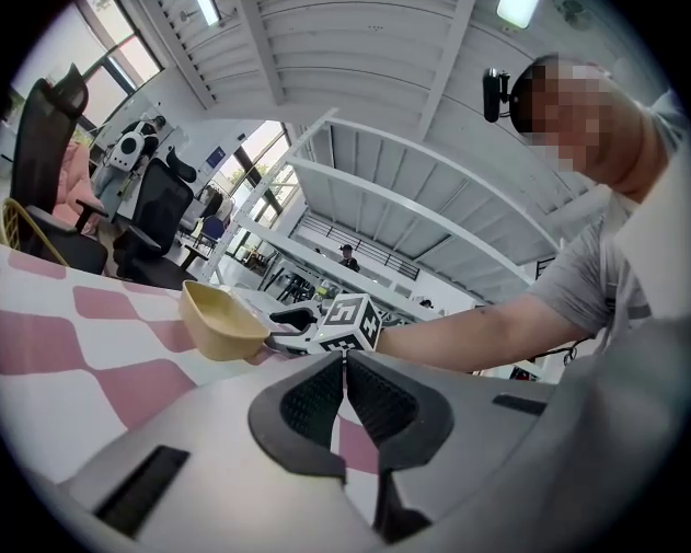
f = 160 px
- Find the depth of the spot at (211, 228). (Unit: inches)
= 103.6
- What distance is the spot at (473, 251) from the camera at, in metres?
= 0.742
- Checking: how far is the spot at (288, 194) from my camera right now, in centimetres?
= 640.9
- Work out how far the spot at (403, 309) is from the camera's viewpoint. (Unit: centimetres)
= 61.7
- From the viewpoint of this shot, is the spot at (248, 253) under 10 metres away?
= yes
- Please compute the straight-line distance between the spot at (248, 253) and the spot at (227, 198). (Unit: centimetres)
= 220.4
